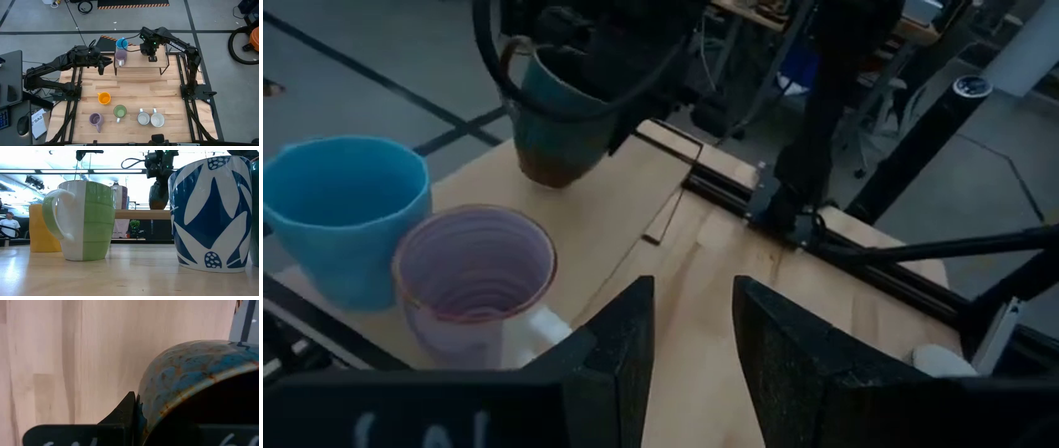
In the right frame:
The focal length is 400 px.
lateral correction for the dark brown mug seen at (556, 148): left
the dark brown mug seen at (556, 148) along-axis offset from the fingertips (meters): 0.268
